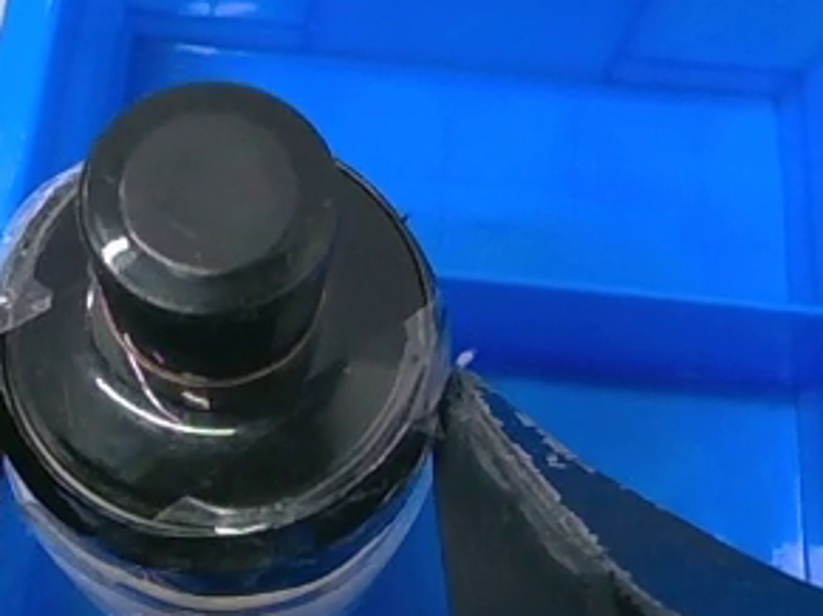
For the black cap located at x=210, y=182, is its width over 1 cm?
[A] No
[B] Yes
[B]
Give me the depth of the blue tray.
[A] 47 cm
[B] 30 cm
[B]
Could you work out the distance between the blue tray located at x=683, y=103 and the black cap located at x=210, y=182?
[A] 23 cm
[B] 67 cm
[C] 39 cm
[A]
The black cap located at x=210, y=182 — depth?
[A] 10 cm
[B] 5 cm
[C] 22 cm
[A]
